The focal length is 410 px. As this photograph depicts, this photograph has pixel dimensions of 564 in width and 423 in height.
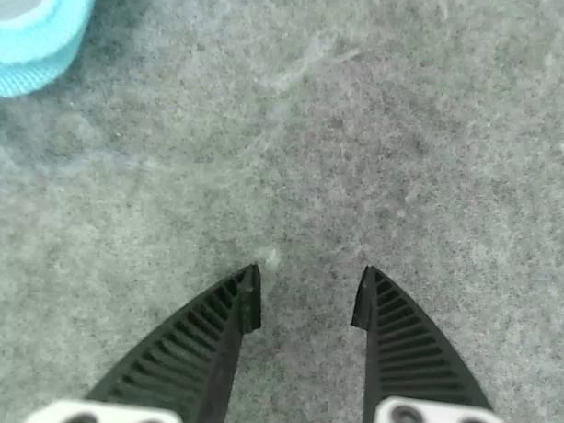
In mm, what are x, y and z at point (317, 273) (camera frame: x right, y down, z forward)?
(12, 20, 135)

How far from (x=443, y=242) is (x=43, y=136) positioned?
133 mm

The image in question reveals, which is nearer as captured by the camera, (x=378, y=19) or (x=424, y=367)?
(x=424, y=367)

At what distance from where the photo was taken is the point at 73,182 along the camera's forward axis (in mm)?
129

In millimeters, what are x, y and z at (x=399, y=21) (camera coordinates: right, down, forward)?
(42, -67, 146)

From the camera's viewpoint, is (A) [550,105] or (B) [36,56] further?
(A) [550,105]

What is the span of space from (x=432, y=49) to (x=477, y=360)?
0.110 m

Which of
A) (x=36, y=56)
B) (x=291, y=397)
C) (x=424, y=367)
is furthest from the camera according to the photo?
(x=291, y=397)

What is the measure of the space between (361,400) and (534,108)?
0.120 m

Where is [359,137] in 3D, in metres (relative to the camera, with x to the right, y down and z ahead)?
(0.026, -0.025, 0.141)

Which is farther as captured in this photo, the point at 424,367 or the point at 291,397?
the point at 291,397

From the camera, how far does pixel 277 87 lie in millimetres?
139

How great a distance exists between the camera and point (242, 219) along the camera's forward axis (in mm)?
134

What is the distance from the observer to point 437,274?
0.140 meters

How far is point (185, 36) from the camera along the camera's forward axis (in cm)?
13.7

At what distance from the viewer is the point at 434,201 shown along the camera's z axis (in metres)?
0.142

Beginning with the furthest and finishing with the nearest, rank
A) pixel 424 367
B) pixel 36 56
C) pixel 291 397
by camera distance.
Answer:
pixel 291 397 → pixel 36 56 → pixel 424 367

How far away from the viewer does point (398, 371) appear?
0.086 m

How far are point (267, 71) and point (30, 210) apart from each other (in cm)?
8.5

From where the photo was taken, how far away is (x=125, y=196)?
130mm

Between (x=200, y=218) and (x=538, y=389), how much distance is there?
130 mm

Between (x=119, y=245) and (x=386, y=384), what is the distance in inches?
3.46

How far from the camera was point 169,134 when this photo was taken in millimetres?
133
